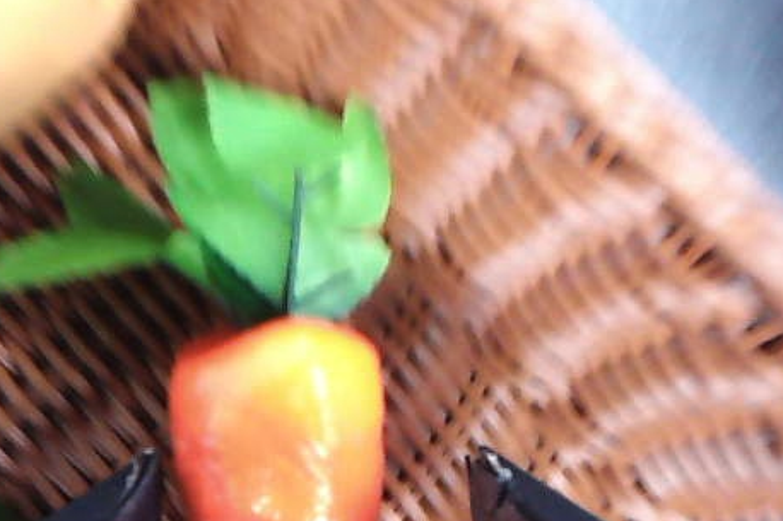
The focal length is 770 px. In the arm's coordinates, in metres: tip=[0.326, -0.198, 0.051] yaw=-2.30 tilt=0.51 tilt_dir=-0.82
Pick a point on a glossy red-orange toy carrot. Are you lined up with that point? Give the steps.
Glossy red-orange toy carrot: at (276, 504)
Where the gripper would land: (318, 475)
Offset right in the picture ≈ -0.007 m
Offset up in the picture ≈ -0.004 m
Picture right, in the arm's axes = (cos(yaw), sin(yaw)) = (cos(-2.30), sin(-2.30)) = (-0.666, -0.746)
Picture up, in the arm's axes = (-sin(yaw), cos(yaw)) = (0.746, -0.666)
Move = offset right × picture right + offset up × picture up = -0.007 × (-0.666, -0.746) + (-0.004) × (0.746, -0.666) = (0.002, 0.008) m
New position = tip + move = (0.326, -0.198) + (0.002, 0.008) = (0.328, -0.190) m
Length of the move = √(0.002² + 0.008²) = 0.008 m
Lined up (within 0.02 m)? 0.008 < 0.02, so yes
